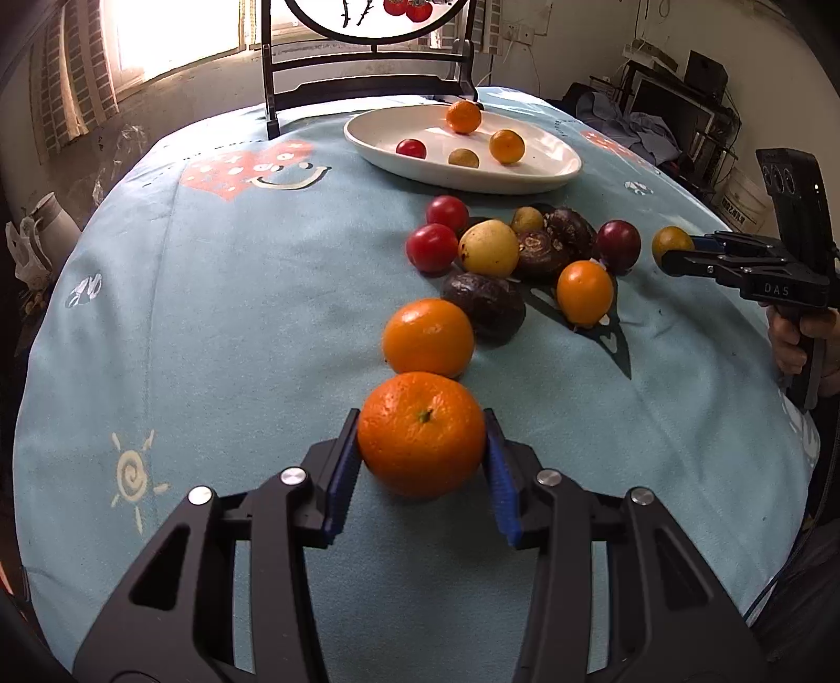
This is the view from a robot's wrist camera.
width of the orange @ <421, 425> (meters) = 0.041
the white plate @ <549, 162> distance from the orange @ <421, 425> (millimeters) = 355
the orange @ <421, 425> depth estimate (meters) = 0.094
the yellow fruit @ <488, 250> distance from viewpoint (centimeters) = 17.0
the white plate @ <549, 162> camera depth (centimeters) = 31.9
